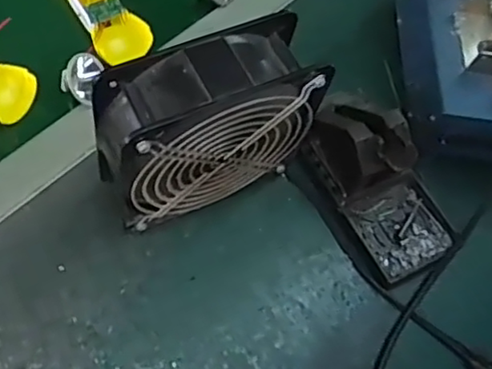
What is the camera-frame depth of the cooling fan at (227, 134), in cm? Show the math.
Opposite edges: (97, 159), (334, 73)
Physical span across the line of sight: about 18.5 cm
Span in pixels = sqrt((334 - 97)^2 + (159 - 73)^2) = 252 px
Focal length: about 610 px
Depth = focal length * physical span / span in pixels = 610 * 18.5 / 252 = 44.8 cm
